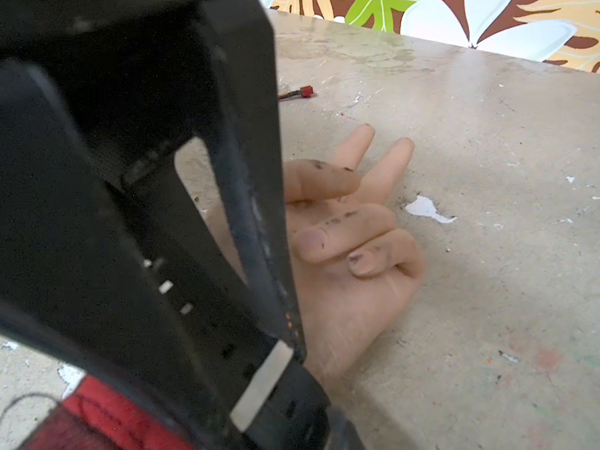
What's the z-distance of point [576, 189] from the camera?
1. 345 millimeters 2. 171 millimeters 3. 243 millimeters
3
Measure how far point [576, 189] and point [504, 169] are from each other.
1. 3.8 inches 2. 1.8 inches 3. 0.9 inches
2
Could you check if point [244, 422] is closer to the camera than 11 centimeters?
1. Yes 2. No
1
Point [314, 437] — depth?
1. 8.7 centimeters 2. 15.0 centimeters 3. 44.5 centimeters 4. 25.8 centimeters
1
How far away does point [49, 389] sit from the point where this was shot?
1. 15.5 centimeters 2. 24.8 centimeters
1
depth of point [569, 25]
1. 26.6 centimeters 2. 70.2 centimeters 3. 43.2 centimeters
3
